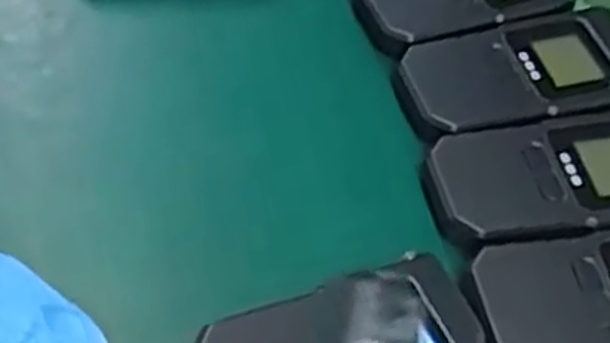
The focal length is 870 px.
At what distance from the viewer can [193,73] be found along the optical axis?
0.426 metres

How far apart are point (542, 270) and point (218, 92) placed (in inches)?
6.47

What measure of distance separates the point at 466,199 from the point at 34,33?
0.218 meters

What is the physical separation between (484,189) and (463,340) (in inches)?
2.95

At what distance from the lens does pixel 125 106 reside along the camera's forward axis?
40.9 centimetres

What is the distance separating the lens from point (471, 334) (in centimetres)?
36.3

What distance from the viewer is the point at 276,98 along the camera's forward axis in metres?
0.435

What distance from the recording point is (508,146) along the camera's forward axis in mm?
419

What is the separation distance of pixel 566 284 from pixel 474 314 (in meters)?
0.042

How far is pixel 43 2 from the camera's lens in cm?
43.0

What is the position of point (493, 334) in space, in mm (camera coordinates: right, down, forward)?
(73, 65, 367)

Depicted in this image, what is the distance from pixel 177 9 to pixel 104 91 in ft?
0.206

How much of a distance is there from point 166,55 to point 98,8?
0.155 feet

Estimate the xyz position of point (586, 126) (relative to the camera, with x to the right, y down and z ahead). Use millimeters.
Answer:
(126, -21, 433)

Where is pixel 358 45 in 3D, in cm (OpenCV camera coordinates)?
(2.6, -6.5, 45.9)

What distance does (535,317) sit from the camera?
0.373 metres

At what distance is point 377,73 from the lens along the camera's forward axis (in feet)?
1.502

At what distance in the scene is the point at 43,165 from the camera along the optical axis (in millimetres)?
392
